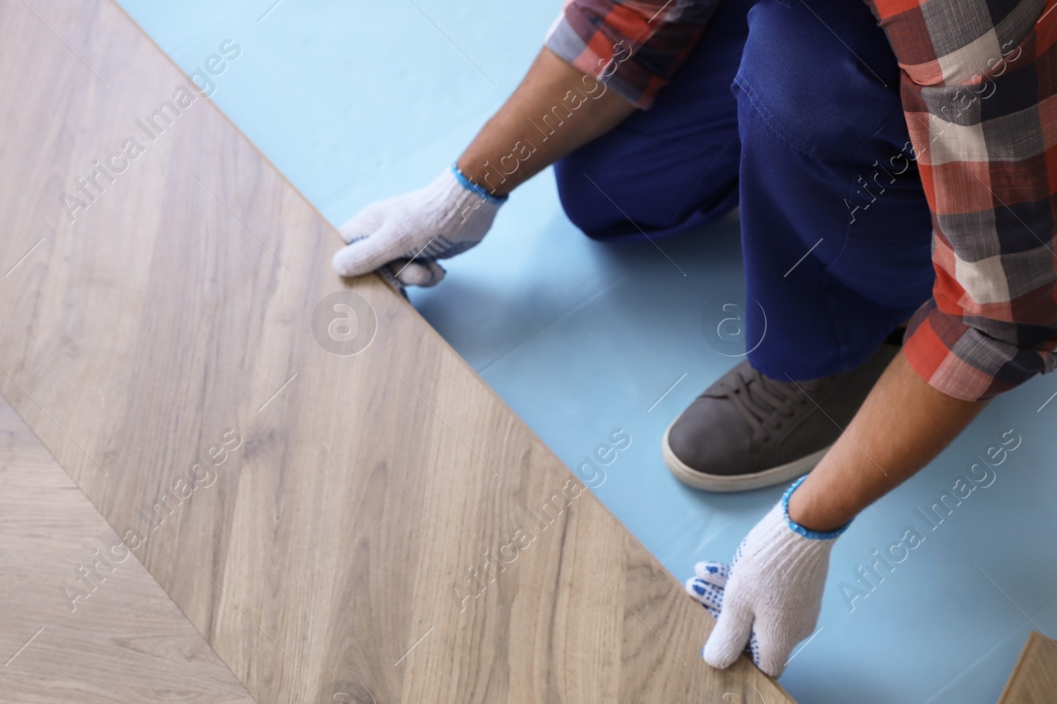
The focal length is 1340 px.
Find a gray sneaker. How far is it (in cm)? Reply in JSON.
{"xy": [767, 427], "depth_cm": 144.9}
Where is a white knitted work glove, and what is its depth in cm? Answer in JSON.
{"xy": [765, 591], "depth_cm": 121.1}
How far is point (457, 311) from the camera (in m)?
1.576
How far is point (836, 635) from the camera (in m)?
1.405
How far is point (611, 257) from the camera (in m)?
1.588
